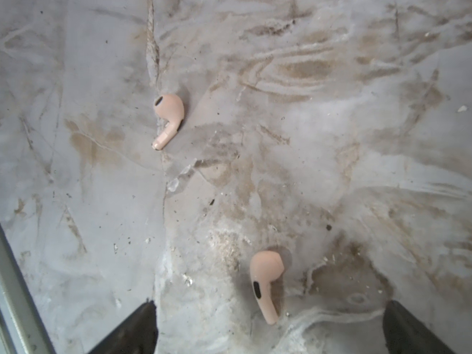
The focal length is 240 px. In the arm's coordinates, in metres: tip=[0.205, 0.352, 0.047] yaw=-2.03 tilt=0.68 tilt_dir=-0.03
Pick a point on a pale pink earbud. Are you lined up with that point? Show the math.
Pale pink earbud: at (169, 106)
Going straight down, the gripper lands at: (286, 292)
Offset right in the image: about -0.061 m
Offset up in the image: about 0.092 m
Image right, in the arm's axes = (cos(yaw), sin(yaw)) = (cos(-2.03), sin(-2.03)) = (-0.443, -0.896)
Image up, in the arm's axes = (-sin(yaw), cos(yaw)) = (0.896, -0.443)
Move = offset right * image right + offset up * image up = -0.061 * (-0.443, -0.896) + 0.092 * (0.896, -0.443) = (0.109, 0.014) m
Target = tip + move = (0.205, 0.352) + (0.109, 0.014) = (0.314, 0.366) m
Length of the move = sqrt(0.109^2 + 0.014^2) = 0.110 m
Lined up (within 0.02 m)? 0.110 >= 0.02, so no
